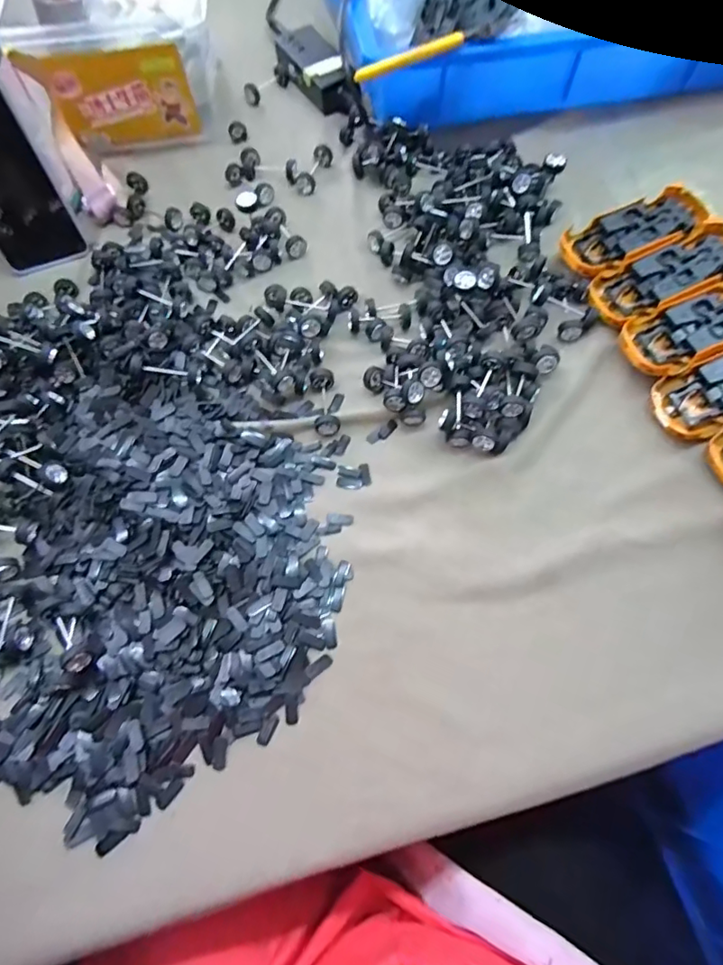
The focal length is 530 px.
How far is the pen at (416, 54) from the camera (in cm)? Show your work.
Opposite edges: (353, 79), (465, 37)
Physical span across the line of sight ≈ 11.1 cm
Span in the image = √((465 - 353)² + (79 - 37)²) = 120 px
Distance = focal length · physical span / span in the image = 530 · 11.1 / 120 = 49.0 cm
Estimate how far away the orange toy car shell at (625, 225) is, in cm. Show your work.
Opposite edges: (563, 262), (697, 197)
Physical span across the line of sight ≈ 13.4 cm
Span in the image = √((697 - 563)² + (262 - 197)²) = 149 px
Distance = focal length · physical span / span in the image = 530 · 13.4 / 149 = 47.7 cm
